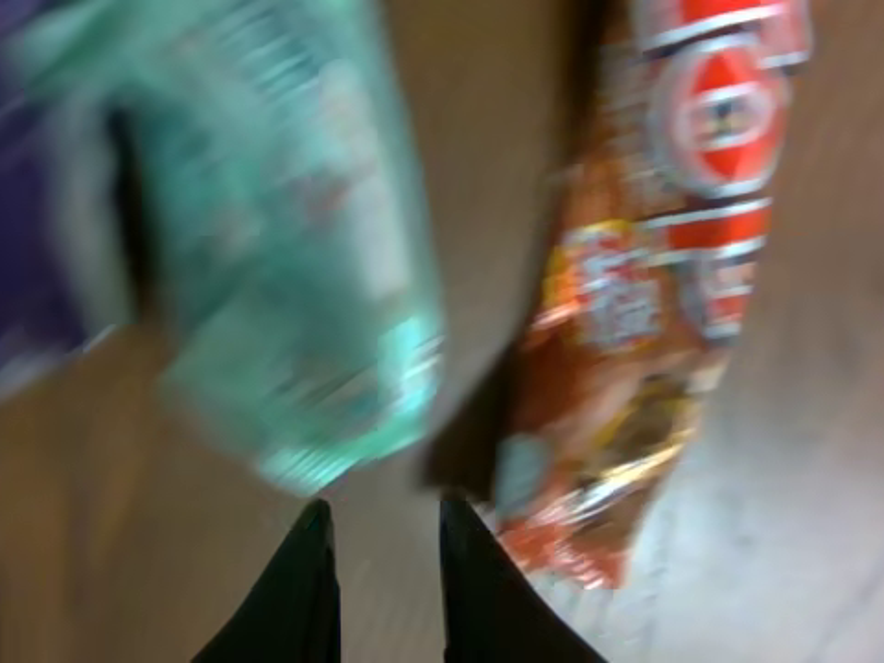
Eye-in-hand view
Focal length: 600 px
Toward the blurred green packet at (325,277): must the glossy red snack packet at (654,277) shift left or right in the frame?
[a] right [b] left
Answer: b
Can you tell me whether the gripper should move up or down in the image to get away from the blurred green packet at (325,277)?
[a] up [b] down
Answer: b
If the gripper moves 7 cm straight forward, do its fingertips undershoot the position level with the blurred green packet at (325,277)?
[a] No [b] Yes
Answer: a
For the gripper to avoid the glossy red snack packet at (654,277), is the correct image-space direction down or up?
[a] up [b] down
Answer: b
